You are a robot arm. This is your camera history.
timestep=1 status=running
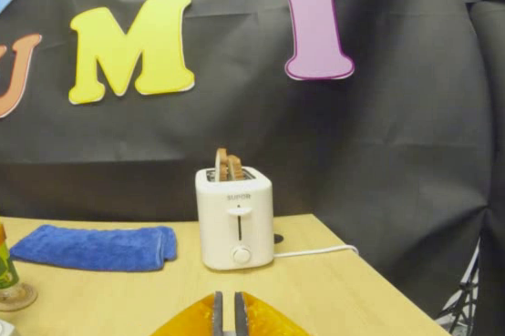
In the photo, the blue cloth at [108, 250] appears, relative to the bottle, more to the right.
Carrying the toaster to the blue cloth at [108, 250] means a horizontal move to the left in the frame.
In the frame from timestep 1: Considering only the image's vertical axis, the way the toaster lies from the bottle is up.
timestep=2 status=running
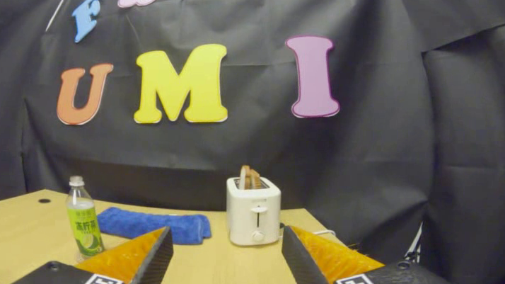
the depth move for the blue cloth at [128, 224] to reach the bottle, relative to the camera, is closer
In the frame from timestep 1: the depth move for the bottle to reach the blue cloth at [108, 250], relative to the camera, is farther
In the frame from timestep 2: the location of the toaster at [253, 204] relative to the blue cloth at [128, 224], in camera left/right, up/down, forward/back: 0.358 m to the right, 0.126 m up and 0.139 m back
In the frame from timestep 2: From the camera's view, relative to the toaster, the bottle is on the left.
